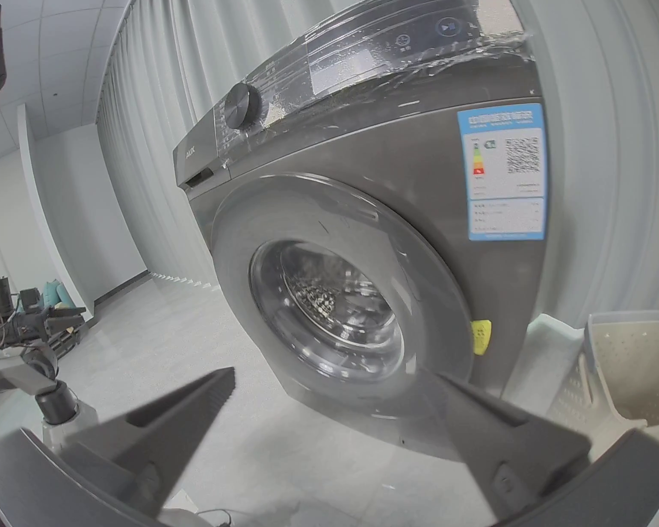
Compute the norm of the vector from the spot at (294, 66) to the spot at (339, 205). Give it in centimeters.
Answer: 15.8
closer to camera: the spot at (311, 350) or the spot at (339, 205)?
Answer: spot at (339, 205)
When you look at this photo, can you tell me which of the two, the spot at (294, 66) or the spot at (131, 191), is positioned farther away from the camera that took it?
Answer: spot at (131, 191)
Please compute the straight-line distance between the spot at (154, 267) and the spot at (136, 225). Give it in centimeters.
Answer: 69.5
Find the distance between the spot at (154, 267) and the camera. Give it in centimeters.
Answer: 278.4
